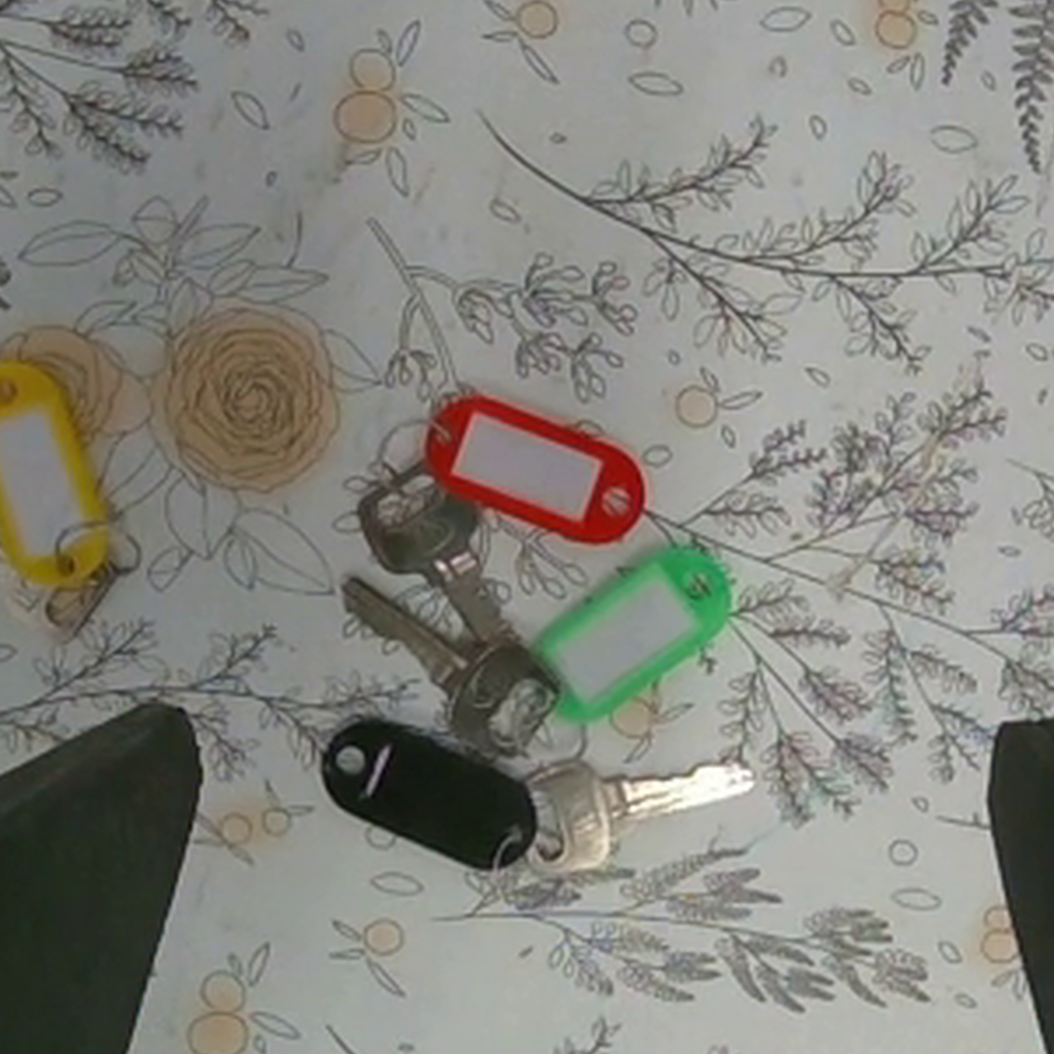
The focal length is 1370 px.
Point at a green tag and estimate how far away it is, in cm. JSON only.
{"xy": [656, 618], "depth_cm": 29.7}
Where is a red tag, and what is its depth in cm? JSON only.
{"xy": [509, 460], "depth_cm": 29.3}
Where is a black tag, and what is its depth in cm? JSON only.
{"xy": [390, 775], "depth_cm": 29.4}
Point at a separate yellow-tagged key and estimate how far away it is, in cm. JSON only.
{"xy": [47, 512], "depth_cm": 28.5}
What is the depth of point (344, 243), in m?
0.29
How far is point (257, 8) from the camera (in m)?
0.29
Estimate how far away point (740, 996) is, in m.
0.31
